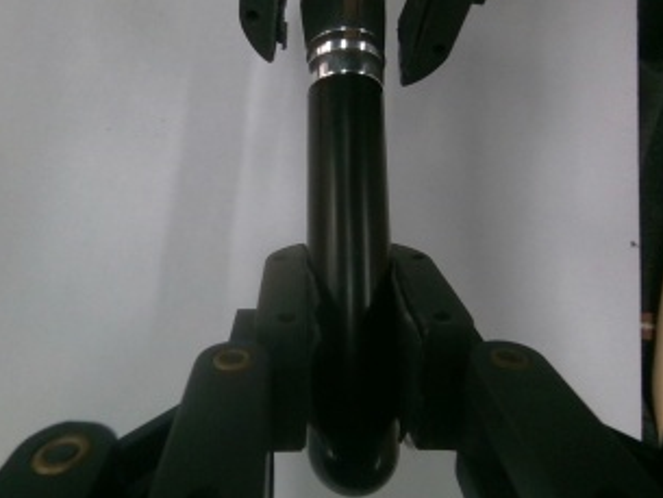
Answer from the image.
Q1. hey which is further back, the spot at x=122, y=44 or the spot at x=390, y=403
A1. the spot at x=122, y=44

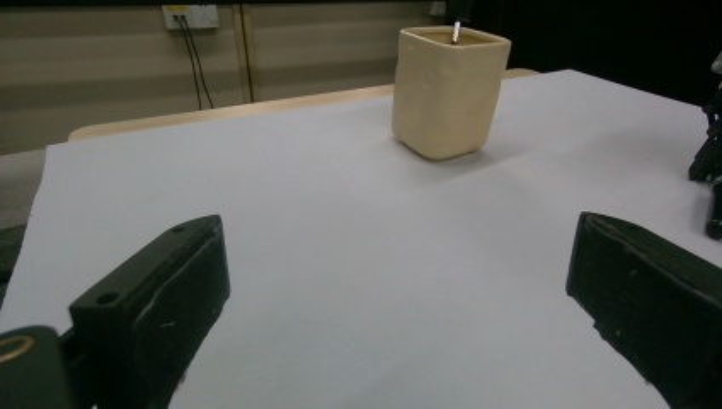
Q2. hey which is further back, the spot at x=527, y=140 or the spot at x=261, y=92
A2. the spot at x=261, y=92

